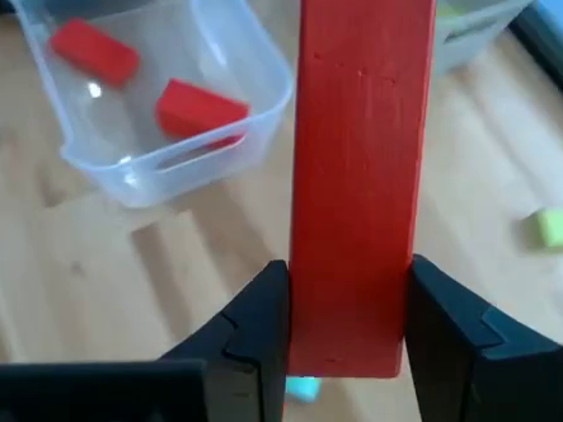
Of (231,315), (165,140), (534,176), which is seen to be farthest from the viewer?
(534,176)

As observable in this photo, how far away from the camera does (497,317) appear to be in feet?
0.228

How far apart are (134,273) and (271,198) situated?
11.0 cm

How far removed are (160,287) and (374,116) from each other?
23.0 cm

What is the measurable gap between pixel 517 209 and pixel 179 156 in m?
0.275

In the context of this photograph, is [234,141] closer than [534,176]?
Yes

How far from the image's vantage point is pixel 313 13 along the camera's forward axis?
0.084 m

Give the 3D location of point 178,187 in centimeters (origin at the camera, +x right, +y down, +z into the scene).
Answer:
(-7.1, -1.7, 29.1)

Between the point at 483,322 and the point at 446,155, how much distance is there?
306 mm

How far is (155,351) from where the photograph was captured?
26.5cm

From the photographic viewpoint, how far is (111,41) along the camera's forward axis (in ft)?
1.079

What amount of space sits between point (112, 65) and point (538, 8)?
0.414 metres

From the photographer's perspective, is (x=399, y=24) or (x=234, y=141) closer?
(x=399, y=24)

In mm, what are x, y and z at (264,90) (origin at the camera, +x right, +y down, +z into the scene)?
(-14, -102, 348)

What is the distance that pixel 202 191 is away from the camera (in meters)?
0.309

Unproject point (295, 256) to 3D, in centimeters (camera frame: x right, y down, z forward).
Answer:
(0.3, 1.0, 9.2)

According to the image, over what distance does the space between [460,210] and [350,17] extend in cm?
28.2

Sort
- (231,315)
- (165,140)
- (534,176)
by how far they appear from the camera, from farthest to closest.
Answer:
(534,176) > (165,140) > (231,315)

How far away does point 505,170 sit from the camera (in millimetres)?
349

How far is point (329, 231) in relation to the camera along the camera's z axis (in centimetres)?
9.1

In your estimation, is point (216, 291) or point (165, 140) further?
point (165, 140)

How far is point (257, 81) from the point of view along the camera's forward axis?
0.350 meters

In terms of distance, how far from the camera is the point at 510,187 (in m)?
0.343
